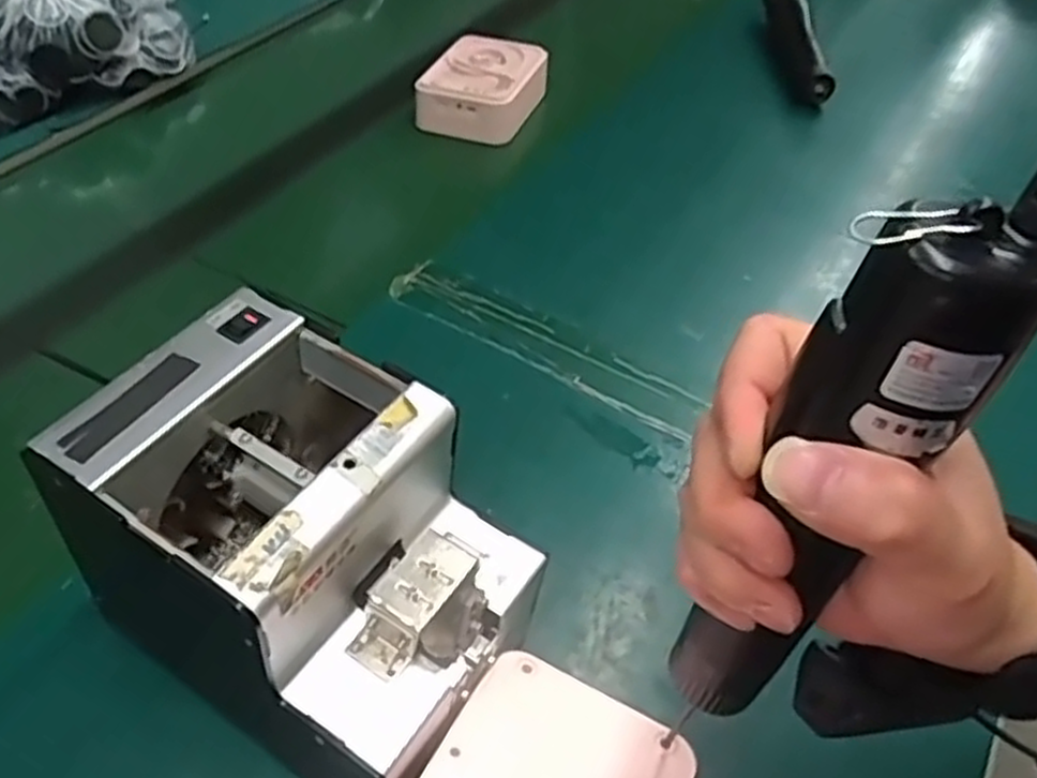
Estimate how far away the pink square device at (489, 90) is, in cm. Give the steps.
Edge pixels: (414, 89), (546, 89)
Actual size ≈ 12.9 cm
Size in pixels = 546 − 414 = 132 px
Focal length ≈ 840 px
Depth = focal length × actual size ÷ size in pixels = 840 × 12.9 ÷ 132 = 82.1 cm
